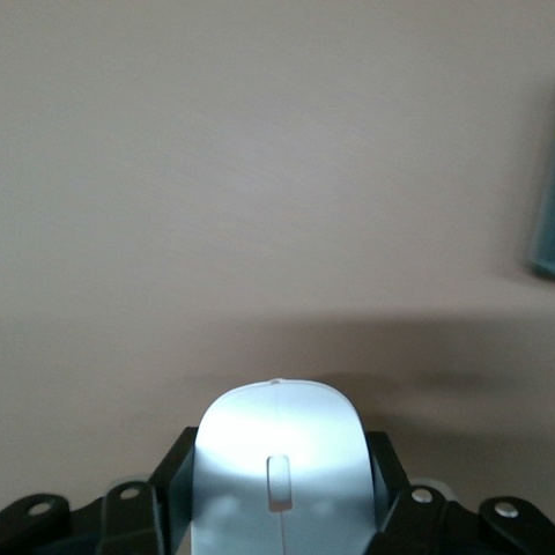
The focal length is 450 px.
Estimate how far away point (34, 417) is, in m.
0.211
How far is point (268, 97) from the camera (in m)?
0.192
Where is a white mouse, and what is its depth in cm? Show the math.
Location: (282, 482)
Opposite edges: (194, 467), (370, 467)
Span in the image = 370 - 194 = 176 px
Real span ≈ 5.3 cm
Depth = focal length · real span / span in the image = 450 · 5.3 / 176 = 13.6 cm
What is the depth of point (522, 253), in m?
0.188
